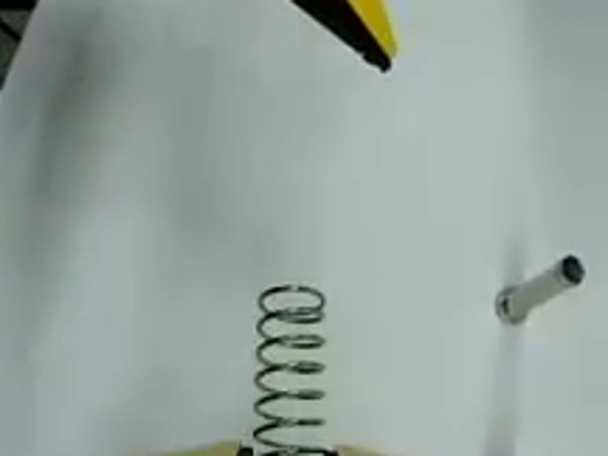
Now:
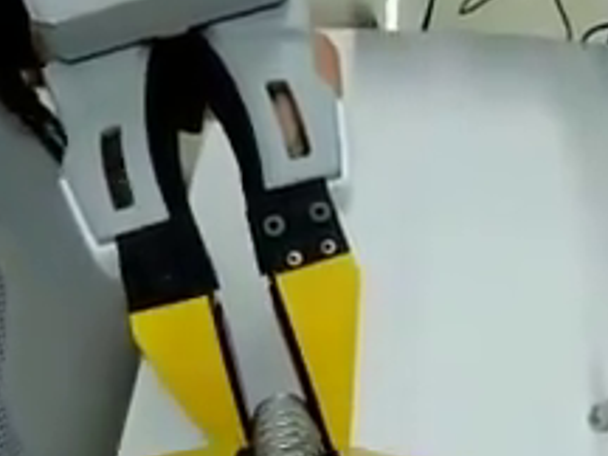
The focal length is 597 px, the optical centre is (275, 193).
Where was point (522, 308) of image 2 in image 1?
[430, 149]
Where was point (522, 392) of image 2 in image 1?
[416, 257]
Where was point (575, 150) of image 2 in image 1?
out of view
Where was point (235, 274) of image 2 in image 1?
[84, 78]
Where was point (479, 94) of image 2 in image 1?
out of view
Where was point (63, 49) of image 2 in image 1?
moved
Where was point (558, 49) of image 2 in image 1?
out of view
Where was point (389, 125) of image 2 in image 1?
out of view
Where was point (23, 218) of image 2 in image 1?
out of view
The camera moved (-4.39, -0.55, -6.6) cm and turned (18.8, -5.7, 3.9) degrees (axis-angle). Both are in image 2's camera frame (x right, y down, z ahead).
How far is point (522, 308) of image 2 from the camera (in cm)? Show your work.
In image 1: (430, 149)
Lens distortion: too large to triangulate
Depth by eye ~ 33.1 cm
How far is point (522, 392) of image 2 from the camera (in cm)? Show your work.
In image 1: (416, 257)
Lens distortion: too large to triangulate
Depth by eye ~ 29.5 cm
